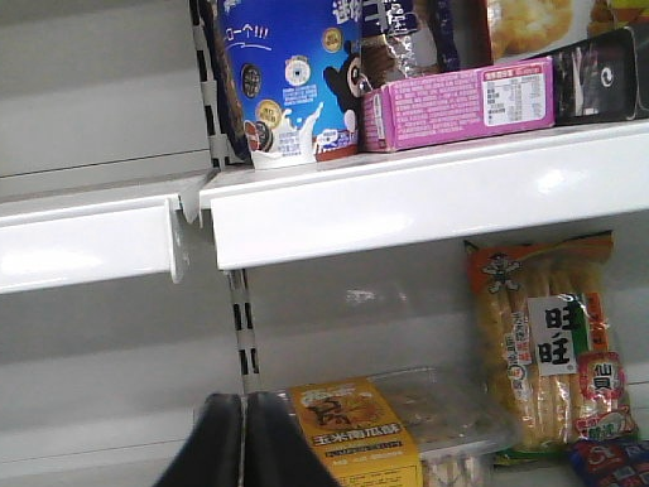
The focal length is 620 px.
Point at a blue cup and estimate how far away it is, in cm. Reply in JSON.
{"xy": [283, 76], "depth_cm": 36.1}
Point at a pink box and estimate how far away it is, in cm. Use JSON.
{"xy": [460, 102], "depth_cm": 32.4}
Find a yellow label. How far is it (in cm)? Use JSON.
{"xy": [384, 456], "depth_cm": 44.7}
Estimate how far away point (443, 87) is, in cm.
32.3
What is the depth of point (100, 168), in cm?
61.3
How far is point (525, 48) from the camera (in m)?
0.513
